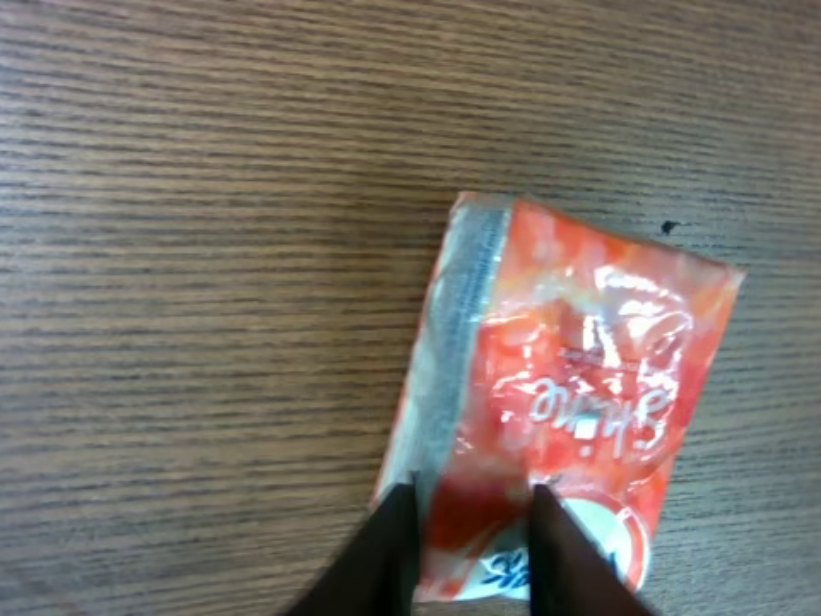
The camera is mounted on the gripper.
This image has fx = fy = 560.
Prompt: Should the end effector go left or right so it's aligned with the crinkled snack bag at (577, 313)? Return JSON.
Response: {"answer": "right"}

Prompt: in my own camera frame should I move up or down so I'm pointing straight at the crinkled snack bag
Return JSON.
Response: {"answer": "up"}

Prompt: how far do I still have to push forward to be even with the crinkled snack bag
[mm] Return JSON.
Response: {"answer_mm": 7}

